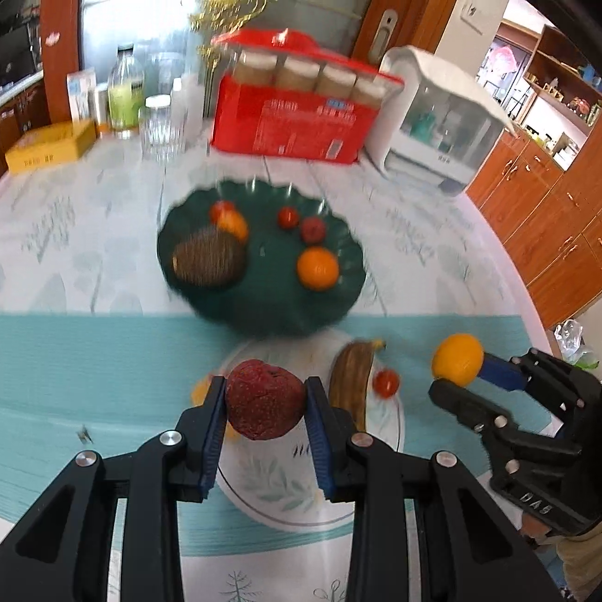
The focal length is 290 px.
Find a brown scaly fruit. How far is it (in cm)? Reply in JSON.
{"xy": [210, 260], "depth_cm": 25.2}
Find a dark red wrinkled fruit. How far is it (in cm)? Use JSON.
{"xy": [266, 398], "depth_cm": 10.2}
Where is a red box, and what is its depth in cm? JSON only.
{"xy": [286, 125], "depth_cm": 39.2}
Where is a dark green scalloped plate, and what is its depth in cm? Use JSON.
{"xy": [263, 306], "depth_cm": 29.4}
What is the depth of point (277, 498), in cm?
20.8
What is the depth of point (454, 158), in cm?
42.2
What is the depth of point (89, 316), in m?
0.257
